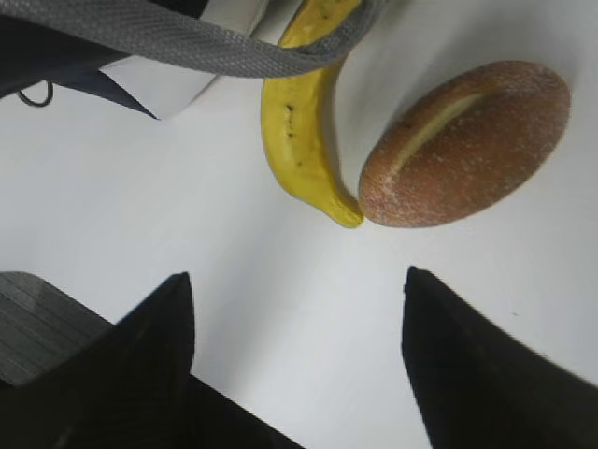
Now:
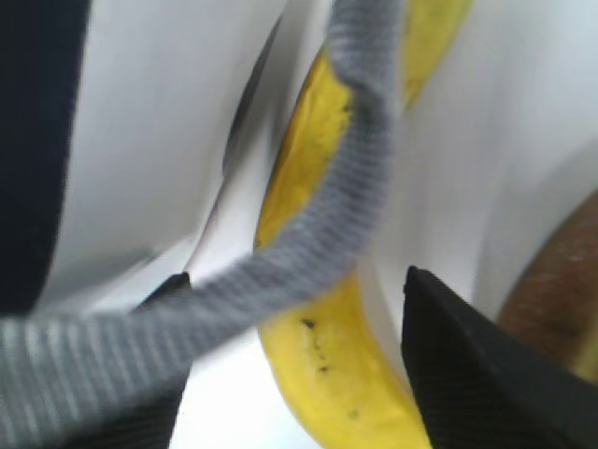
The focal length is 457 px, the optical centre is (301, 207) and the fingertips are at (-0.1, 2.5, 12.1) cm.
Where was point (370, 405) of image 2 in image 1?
[309, 163]
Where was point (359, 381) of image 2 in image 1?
[307, 148]
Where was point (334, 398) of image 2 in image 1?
[292, 152]
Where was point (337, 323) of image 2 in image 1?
[305, 114]
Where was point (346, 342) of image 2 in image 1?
[306, 126]
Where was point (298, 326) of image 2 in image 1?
[283, 107]
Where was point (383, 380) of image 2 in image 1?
[320, 153]
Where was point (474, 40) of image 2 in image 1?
out of view
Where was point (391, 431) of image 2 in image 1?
[316, 180]
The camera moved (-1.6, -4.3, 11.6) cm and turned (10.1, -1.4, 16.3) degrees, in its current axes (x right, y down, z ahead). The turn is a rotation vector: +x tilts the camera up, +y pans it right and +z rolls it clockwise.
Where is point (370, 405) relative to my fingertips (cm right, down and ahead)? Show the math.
Match in image 1: (309, 163)
Lens distortion: small
With the camera's turn undone = (309, 163) rotated by (-10.1, 1.4, -16.3) degrees = (319, 241)
Disparity in y = 241 − 405 = -164 px
Pixels from centre = 241 − 207 = 34 px
Depth = (focal length × move down − pixels from centre × move ahead) / disparity = (457 × (-4.3) − 34 × 11.6) / (-164) = (-1965.1 − 394.4) / (-164) = -2359.5 / (-164) = 14.4 cm
Right of the camera = (x − centre x) × depth / focal length = (370 − 301) × 14.4 / 457 = 2.2 cm
Down from the camera = (y − centre y) × depth / focal length = (405 − 207) × 14.4 / 457 = 6.2 cm
From the fingertips = (right, down, depth) − fingertips = (2.2, 6.2, 14.4) − (-0.1, 2.5, 12.1) = (2.3, 3.7, 2.3) cm
Between the fingers? no
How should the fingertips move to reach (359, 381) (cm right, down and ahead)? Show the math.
Match in image 1: (307, 148)
Lens distortion: small
With the camera's turn undone = (307, 148) rotated by (-10.1, 1.4, -16.3) degrees = (313, 227)
Disparity in y = 227 − 381 = -154 px
Pixels from centre = 227 − 207 = 20 px
Depth = (focal length × move down − pixels from centre × move ahead) / disparity = (457 × (-4.3) − 20 × 11.6) / (-154) = (-1965.1 − 232) / (-154) = -2197.1 / (-154) = 14.3 cm
Right of the camera = (x − centre x) × depth / focal length = (359 − 301) × 14.3 / 457 = 1.8 cm
Down from the camera = (y − centre y) × depth / focal length = (381 − 207) × 14.3 / 457 = 5.4 cm
From the fingertips = (right, down, depth) − fingertips = (1.8, 5.4, 14.3) − (-0.1, 2.5, 12.1) = (1.9, 2.9, 2.2) cm
Between the fingers? no
